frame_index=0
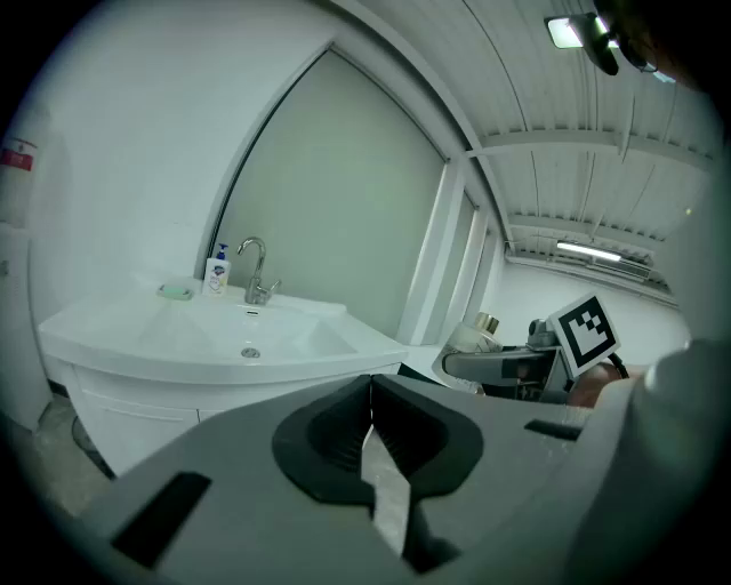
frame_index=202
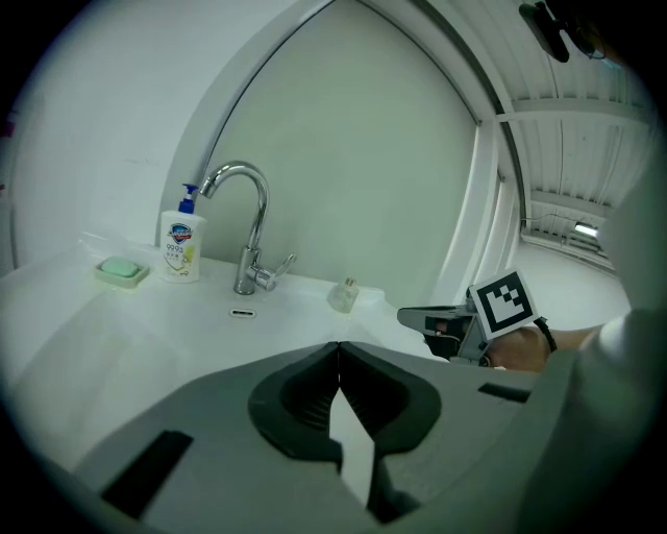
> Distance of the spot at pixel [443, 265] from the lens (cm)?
about 112.1 cm
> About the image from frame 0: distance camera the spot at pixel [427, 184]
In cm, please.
about 148.9 cm
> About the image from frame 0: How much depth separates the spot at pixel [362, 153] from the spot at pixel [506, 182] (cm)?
about 75.5 cm
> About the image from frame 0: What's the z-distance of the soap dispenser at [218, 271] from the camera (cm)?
about 50.8 cm
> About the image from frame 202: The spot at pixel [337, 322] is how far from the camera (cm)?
about 40.9 cm
